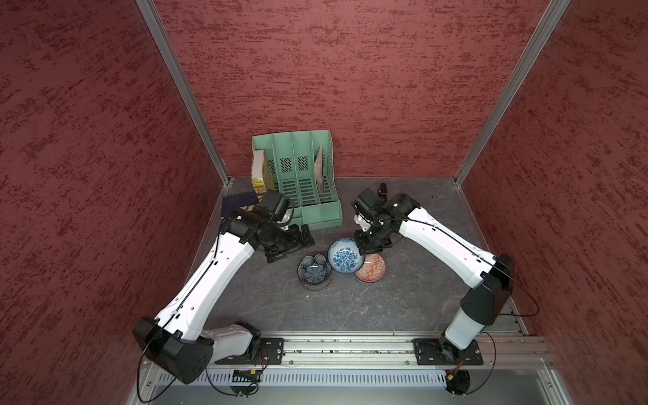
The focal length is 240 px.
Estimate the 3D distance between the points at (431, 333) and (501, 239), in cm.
48.1
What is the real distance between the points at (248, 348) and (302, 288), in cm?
24.5
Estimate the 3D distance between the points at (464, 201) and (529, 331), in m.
0.589
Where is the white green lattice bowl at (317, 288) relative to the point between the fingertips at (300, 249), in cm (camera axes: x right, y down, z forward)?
4.8, 14.4, 7.7
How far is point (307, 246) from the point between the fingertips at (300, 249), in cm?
10.5
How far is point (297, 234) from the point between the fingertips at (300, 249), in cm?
10.7
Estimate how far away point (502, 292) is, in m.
0.486
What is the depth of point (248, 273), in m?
0.919
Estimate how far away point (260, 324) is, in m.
0.805
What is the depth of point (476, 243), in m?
1.007
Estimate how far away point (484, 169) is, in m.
1.083
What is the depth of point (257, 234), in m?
0.488
